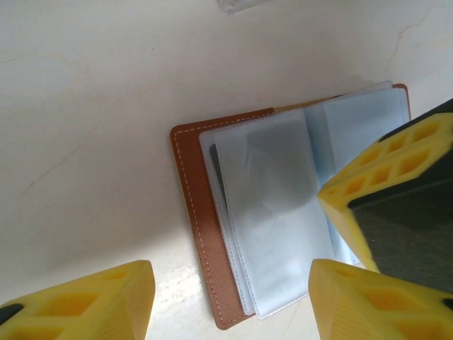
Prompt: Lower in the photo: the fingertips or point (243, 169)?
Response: The fingertips.

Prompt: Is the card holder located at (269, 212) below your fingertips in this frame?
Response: No.

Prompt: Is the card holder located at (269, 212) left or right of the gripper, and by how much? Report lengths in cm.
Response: Right by 2.1 centimeters.

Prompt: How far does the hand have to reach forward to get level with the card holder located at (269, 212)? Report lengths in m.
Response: 0.056 meters.

